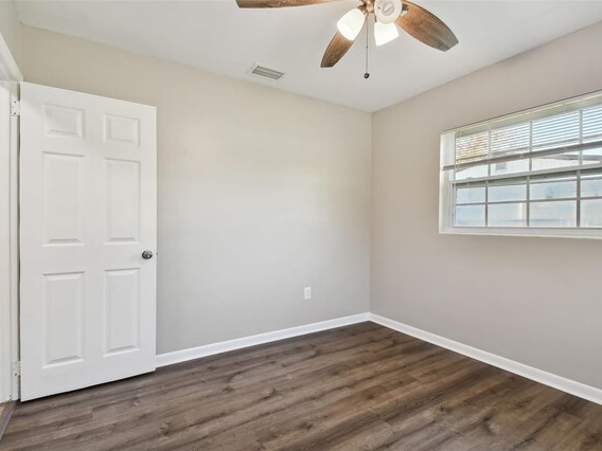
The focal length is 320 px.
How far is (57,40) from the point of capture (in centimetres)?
222

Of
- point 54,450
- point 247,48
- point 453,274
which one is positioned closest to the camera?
point 54,450

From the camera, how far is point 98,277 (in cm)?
222

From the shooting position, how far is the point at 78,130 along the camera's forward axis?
2.16m

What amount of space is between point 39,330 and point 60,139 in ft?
4.16

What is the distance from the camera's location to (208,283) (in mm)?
2780

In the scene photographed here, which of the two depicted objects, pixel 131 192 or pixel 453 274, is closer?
pixel 131 192

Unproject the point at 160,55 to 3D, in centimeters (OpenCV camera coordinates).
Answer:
(-112, -136, 253)

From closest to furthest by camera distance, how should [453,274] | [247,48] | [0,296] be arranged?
[0,296]
[247,48]
[453,274]

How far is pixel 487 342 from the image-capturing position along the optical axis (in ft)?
8.78

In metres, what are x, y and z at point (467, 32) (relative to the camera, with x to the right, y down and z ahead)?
(1.16, -1.35, 2.19)

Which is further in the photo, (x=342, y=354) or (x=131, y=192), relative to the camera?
(x=342, y=354)

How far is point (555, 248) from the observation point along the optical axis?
2.27 m

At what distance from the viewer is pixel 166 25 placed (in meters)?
2.16

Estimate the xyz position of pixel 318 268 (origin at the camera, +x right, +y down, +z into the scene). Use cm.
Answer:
(19, 47, 342)

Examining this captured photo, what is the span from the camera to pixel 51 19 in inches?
82.2

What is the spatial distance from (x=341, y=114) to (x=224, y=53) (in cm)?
152

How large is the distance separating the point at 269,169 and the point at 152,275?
1422 mm

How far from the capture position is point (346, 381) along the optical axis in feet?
7.68

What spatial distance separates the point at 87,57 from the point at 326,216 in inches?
96.8

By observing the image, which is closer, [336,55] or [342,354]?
[336,55]

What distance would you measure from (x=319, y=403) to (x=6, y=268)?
216 cm

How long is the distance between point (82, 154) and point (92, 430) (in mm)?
1724
